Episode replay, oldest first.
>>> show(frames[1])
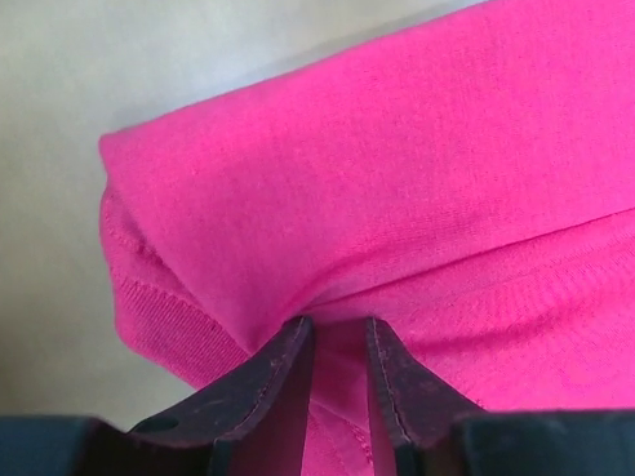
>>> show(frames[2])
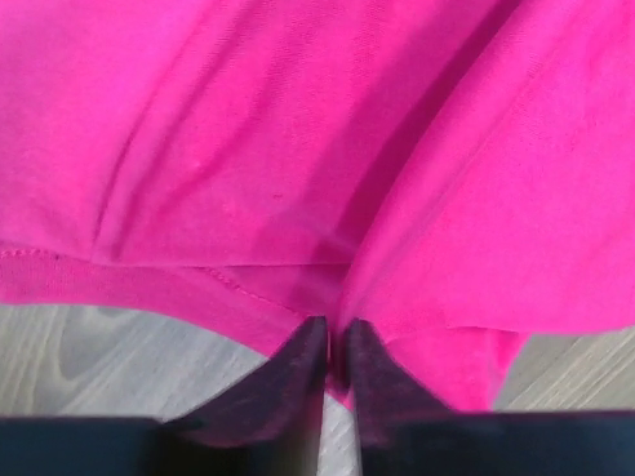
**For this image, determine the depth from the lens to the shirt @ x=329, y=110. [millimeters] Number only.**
168

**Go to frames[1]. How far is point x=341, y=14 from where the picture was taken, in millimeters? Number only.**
129

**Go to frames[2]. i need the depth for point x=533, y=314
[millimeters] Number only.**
180

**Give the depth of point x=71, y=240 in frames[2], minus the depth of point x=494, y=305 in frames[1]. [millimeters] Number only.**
41

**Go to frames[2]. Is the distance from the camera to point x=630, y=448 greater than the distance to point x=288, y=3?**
No.

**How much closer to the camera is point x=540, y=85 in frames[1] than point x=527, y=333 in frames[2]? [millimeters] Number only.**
70

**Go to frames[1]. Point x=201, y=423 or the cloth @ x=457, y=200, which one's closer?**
point x=201, y=423

